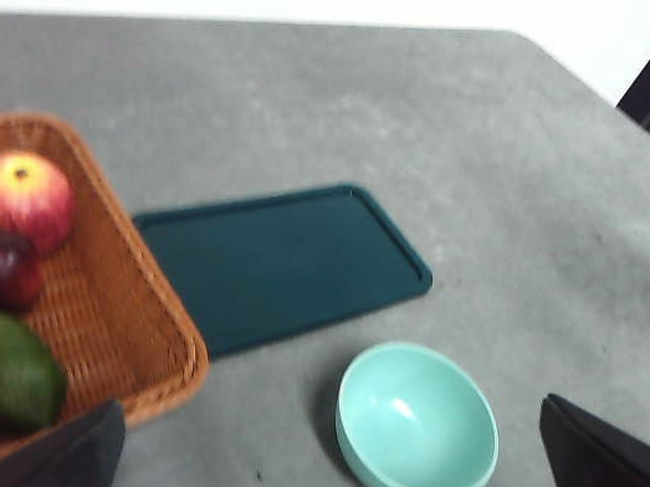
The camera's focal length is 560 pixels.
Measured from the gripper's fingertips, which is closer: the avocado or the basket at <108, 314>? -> avocado
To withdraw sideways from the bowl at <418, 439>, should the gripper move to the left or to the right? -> left
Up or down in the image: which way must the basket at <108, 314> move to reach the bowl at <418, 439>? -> down
